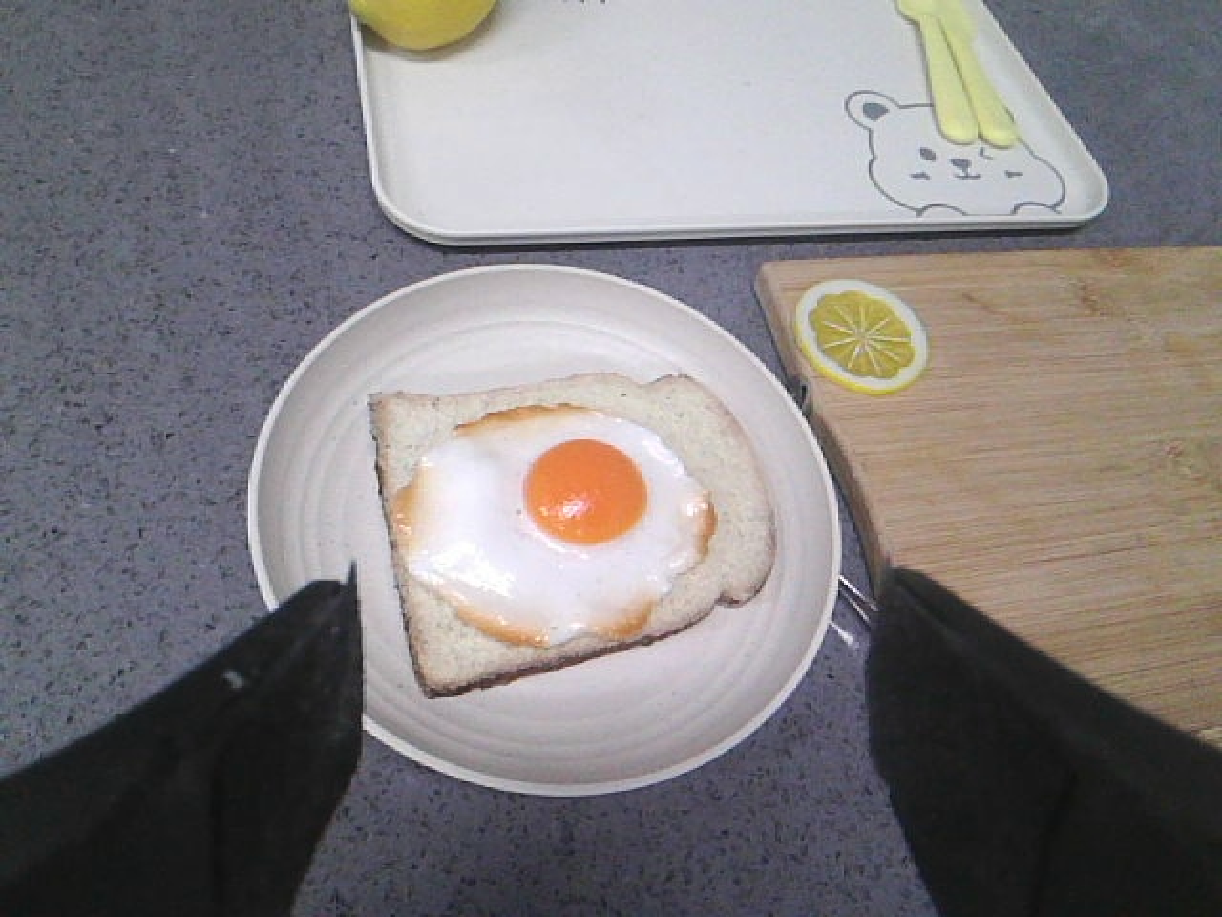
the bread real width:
133 mm
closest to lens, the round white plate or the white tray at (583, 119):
the round white plate
